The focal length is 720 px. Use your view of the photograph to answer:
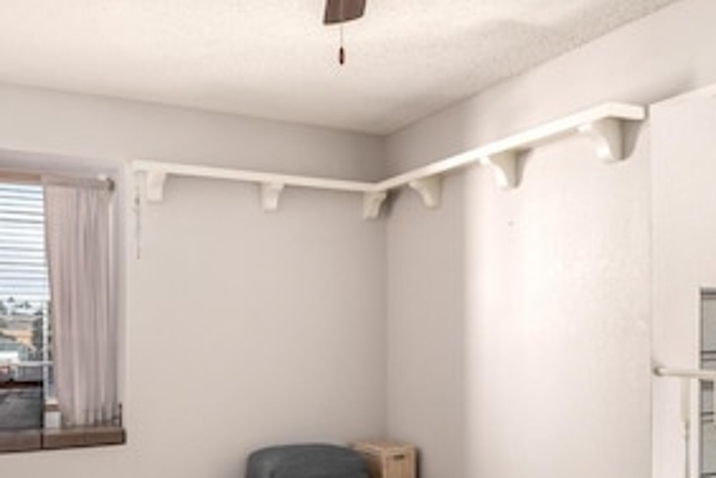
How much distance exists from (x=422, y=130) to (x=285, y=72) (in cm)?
120

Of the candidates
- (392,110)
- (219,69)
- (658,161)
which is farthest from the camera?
(392,110)

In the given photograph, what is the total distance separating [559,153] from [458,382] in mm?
1483

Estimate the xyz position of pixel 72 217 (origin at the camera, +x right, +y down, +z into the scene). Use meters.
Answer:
(-1.66, -0.11, 4.27)

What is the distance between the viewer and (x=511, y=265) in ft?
12.9

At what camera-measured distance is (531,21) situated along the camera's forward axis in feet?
10.8

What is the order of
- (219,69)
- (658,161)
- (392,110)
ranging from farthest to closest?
(392,110)
(219,69)
(658,161)

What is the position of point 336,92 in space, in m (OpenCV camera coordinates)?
(-0.12, -0.82, 4.27)

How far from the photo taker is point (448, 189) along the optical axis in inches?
178

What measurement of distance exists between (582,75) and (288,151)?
2.00 m

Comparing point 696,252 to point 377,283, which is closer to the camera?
point 696,252

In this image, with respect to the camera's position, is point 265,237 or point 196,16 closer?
point 196,16

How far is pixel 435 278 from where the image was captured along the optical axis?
15.0ft

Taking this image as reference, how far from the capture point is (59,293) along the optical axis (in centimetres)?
417

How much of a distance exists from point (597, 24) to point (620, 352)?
4.83 feet

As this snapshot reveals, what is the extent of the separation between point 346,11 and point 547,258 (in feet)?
5.78

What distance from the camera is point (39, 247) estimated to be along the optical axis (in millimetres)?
4297

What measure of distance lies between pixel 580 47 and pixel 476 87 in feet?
2.37

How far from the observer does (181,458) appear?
423 centimetres

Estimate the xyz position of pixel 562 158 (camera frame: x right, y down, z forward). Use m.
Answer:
(1.02, -0.38, 3.64)

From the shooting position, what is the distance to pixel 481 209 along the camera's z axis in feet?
13.8

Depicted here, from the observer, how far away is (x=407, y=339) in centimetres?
478

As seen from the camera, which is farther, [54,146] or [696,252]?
[54,146]
